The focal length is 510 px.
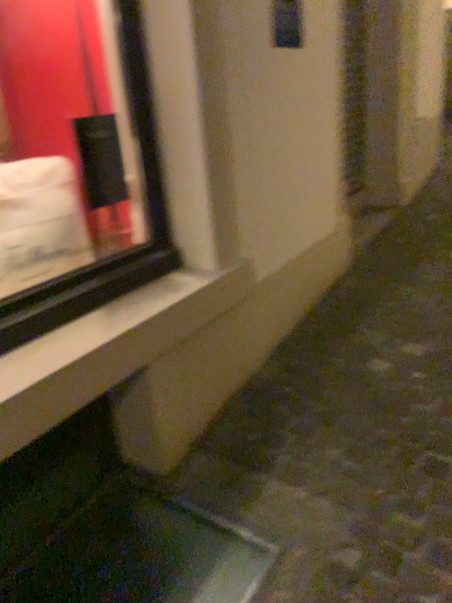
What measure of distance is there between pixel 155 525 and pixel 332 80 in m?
3.47

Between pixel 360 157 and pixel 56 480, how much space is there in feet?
10.8

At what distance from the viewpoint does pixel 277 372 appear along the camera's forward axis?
89.2 inches

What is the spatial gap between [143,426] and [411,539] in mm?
907

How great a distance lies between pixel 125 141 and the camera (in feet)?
5.94

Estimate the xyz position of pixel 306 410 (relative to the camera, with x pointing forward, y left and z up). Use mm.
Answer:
(2018, -322, -457)

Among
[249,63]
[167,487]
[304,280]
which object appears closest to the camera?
[167,487]

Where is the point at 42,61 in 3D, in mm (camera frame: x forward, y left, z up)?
(2012, 723, 925)

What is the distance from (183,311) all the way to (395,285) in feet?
5.09

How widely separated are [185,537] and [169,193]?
3.76 ft

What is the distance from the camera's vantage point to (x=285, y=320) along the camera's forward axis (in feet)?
8.59

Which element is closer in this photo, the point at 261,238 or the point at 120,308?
the point at 120,308

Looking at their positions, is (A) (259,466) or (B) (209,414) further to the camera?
(B) (209,414)

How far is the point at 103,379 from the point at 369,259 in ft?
7.32

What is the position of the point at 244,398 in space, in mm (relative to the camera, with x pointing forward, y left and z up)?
(2129, -83, -432)

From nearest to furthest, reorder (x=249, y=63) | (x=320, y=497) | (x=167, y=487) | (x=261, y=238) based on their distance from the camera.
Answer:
(x=320, y=497) → (x=167, y=487) → (x=249, y=63) → (x=261, y=238)

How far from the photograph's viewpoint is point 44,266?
1.68 m

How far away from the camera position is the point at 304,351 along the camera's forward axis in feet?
7.84

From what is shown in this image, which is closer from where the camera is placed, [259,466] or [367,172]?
[259,466]

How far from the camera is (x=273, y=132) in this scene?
229cm

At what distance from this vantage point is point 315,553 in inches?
58.0

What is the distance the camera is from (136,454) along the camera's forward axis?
1.78 meters

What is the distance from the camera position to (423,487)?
1636mm
